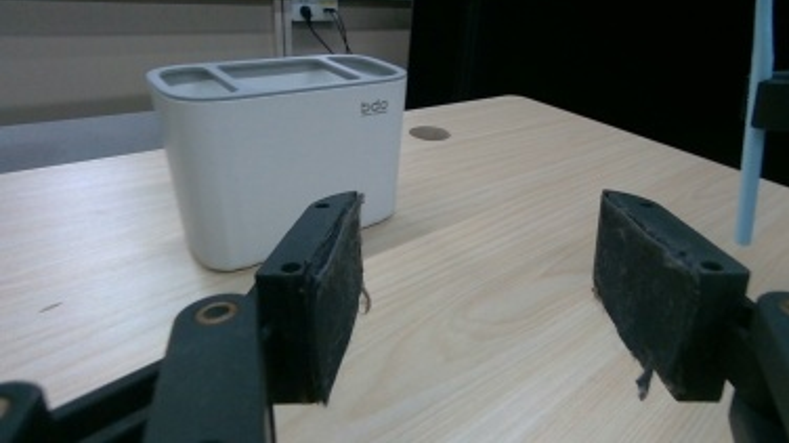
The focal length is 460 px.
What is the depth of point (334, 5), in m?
1.615
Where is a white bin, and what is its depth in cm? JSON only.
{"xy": [282, 124], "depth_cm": 25.5}
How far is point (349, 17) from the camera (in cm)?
169.7
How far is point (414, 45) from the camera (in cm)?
149.2
